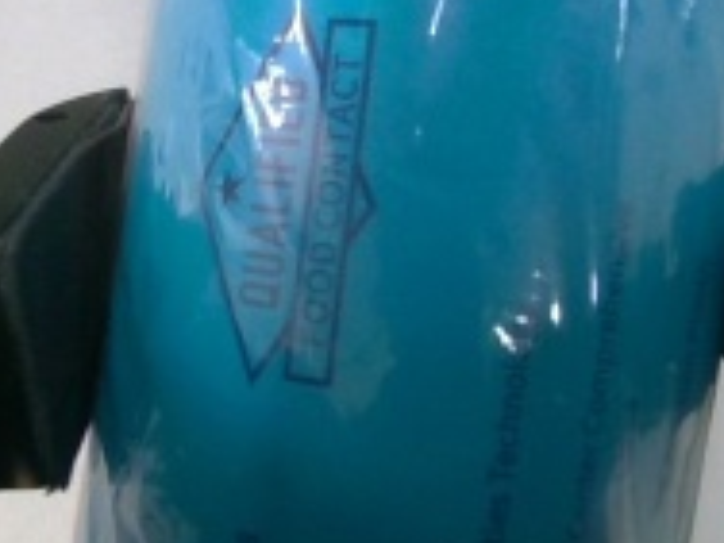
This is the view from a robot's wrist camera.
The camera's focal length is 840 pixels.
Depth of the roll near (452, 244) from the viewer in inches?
2.5
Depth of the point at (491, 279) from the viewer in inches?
2.6
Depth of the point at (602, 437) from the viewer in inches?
2.8
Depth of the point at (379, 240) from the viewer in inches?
2.5
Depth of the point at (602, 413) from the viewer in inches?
2.7
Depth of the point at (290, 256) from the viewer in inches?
2.6
